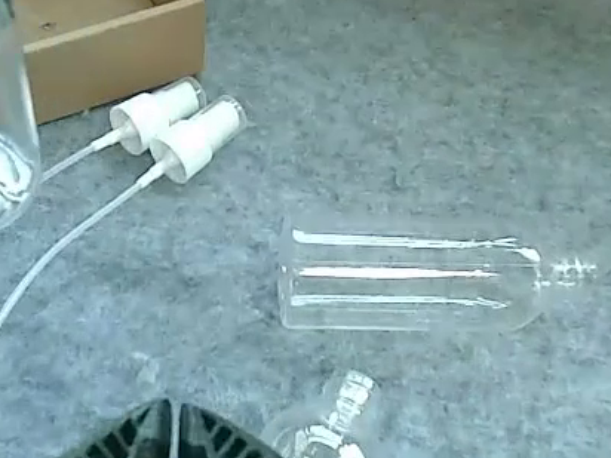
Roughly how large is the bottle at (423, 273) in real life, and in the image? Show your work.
Real size ≈ 12.3 cm
Endpoints: (279, 271), (590, 277)
Apparent size = √((590 - 279)² + (277 - 271)²) = 311 px
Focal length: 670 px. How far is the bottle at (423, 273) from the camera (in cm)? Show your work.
Distance = focal length × real size / apparent size = 670 × 12.3 / 311 = 26.5 cm
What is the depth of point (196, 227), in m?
0.279
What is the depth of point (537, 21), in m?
0.352
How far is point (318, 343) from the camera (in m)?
0.250
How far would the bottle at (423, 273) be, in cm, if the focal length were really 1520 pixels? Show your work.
Distance = focal length × real size / apparent size = 1520 × 12.3 / 311 = 60.1 cm
